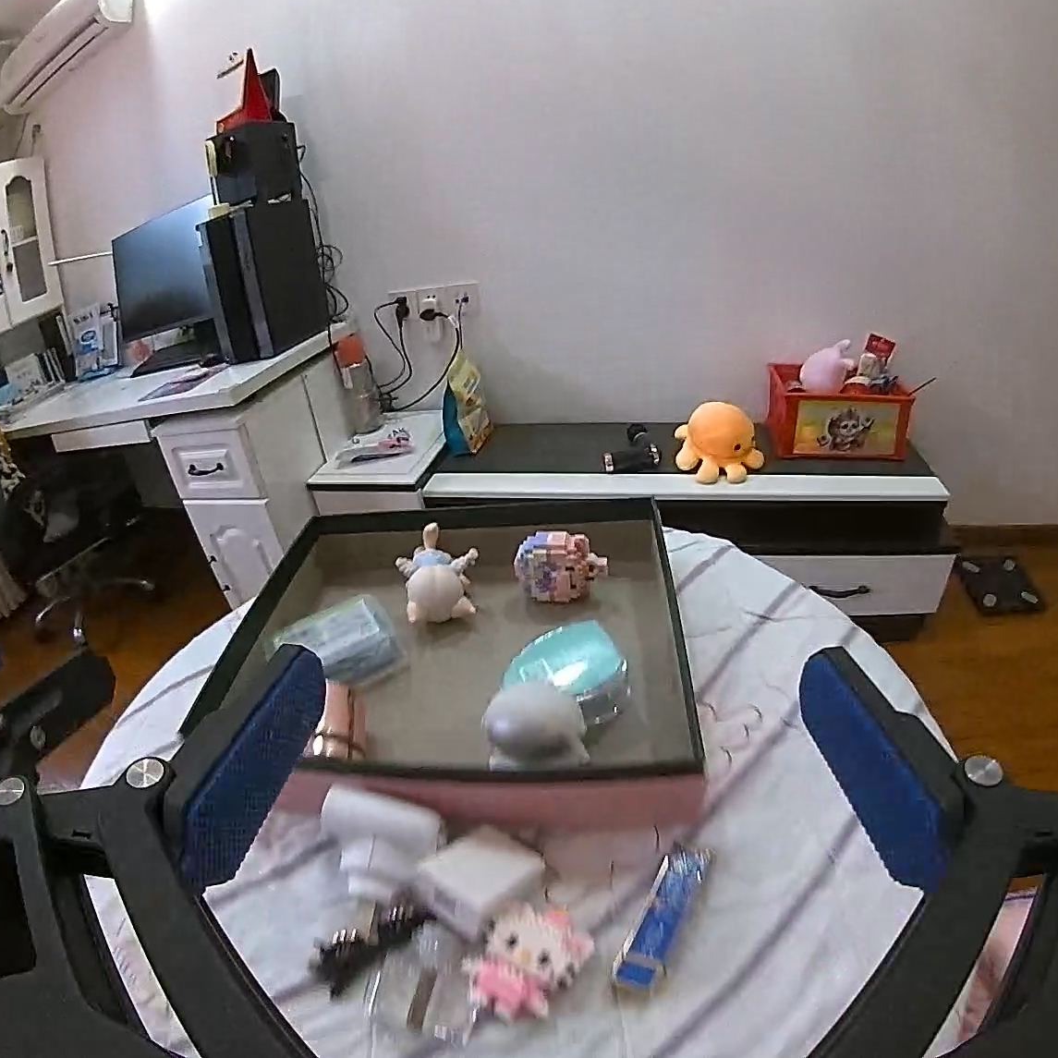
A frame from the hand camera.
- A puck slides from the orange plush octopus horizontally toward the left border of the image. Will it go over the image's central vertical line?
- yes
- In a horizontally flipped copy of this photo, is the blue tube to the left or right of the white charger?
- left
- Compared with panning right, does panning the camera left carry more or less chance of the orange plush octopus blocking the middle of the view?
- less
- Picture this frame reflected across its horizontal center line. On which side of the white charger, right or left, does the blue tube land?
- right
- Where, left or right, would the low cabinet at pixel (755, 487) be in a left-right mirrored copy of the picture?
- left
